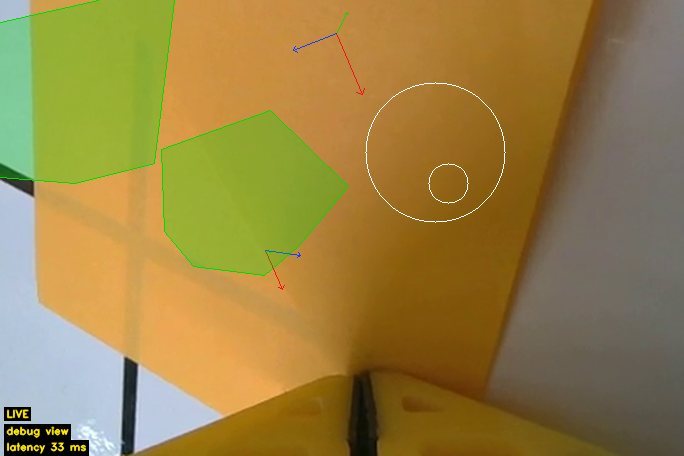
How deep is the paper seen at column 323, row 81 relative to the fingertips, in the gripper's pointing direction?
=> Approx. 1.3 cm.
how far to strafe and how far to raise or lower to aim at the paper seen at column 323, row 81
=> 0.6 cm left, 4.7 cm up.
